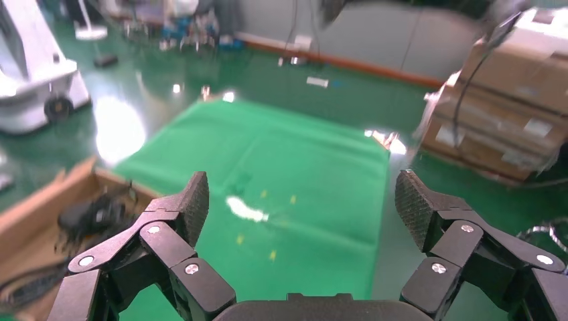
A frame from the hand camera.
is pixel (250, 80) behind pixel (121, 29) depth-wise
no
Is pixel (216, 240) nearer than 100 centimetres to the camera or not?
yes
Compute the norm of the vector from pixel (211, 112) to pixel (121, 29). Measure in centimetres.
362.5
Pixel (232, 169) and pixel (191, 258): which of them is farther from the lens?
pixel (232, 169)
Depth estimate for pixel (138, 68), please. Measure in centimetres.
284.6
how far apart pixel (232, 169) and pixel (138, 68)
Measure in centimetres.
272.0
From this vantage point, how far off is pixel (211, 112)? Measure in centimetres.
83.8
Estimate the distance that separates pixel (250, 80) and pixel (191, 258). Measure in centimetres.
292.7
